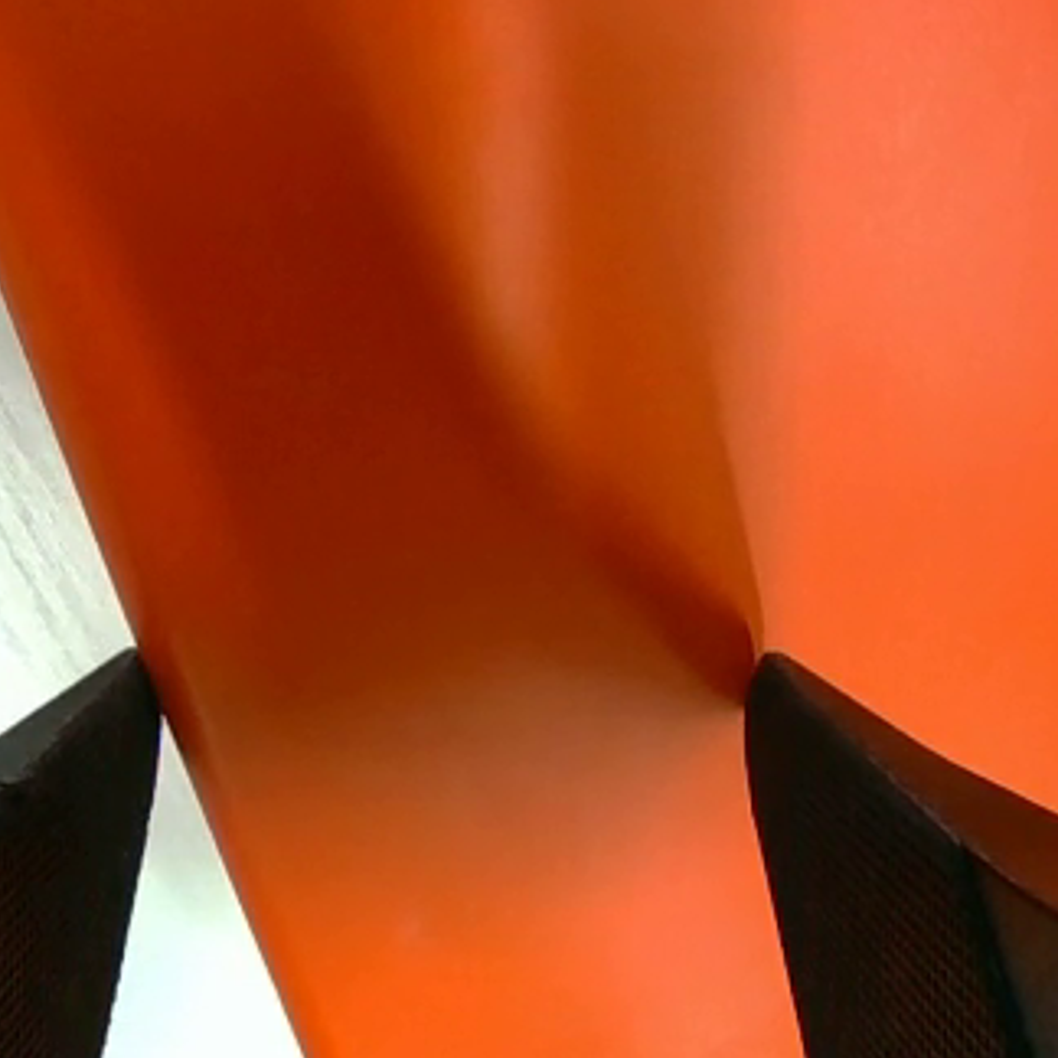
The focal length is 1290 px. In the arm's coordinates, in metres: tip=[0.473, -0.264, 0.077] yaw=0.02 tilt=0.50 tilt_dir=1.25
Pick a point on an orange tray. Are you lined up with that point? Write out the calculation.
Orange tray: pixel (618, 213)
Where the gripper would land: (451, 680)
Error right in the picture ≈ 0.013 m
Error up in the picture ≈ 0.056 m
Picture right, in the arm's axes = (cos(yaw), sin(yaw)) = (cos(0.02), sin(0.02)) = (1.000, 0.020)
Picture up, in the arm's axes = (-sin(yaw), cos(yaw)) = (-0.020, 1.000)
Move = error right × picture right + error up × picture up = 0.013 × (1.000, 0.020) + 0.056 × (-0.020, 1.000) = (0.012, 0.056) m
New position = tip + move = (0.473, -0.264) + (0.012, 0.056) = (0.485, -0.208) m
Length of the move = √(0.012² + 0.056²) = 0.057 m
Lined up (within 0.02 m)? 0.057 ≥ 0.02, so no
